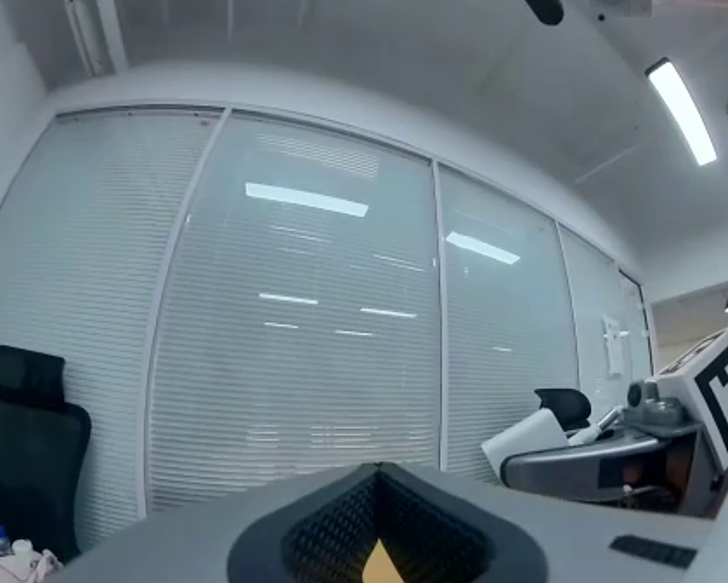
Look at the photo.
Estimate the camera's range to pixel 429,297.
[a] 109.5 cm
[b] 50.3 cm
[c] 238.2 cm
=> [a] 109.5 cm
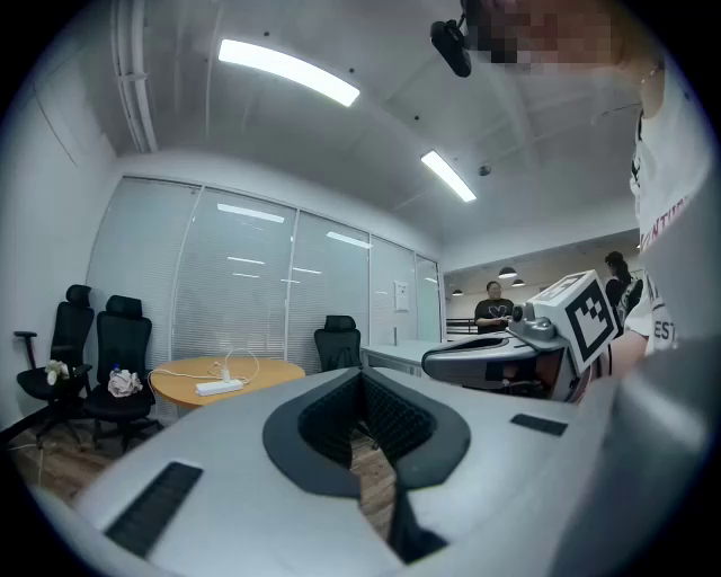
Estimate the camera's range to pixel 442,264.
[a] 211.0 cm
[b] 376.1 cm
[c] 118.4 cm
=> [b] 376.1 cm
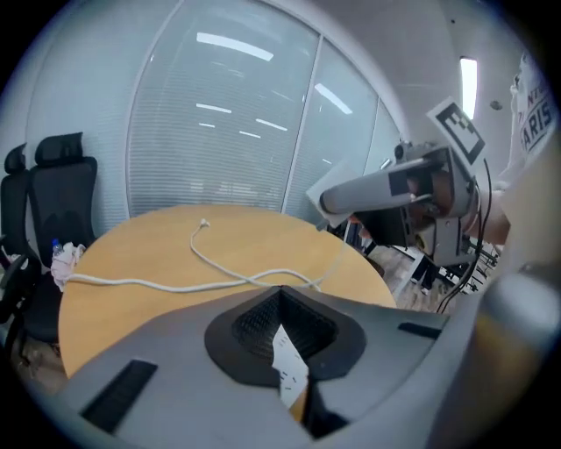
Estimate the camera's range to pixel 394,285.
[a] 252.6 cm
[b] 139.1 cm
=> [b] 139.1 cm
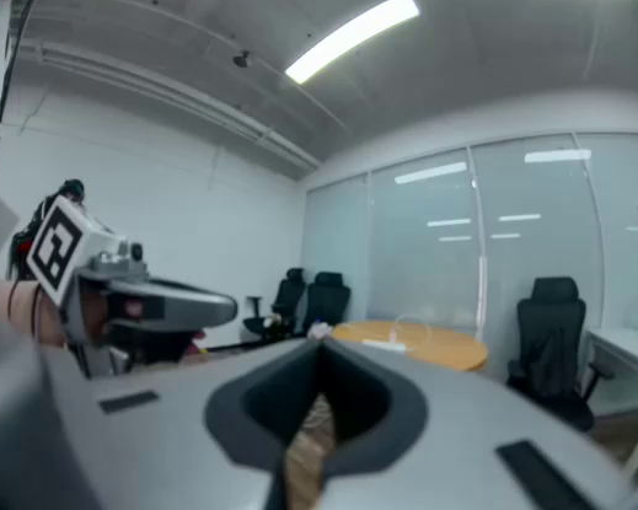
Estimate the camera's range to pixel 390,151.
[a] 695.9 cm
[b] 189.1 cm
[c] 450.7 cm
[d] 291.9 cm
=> [b] 189.1 cm
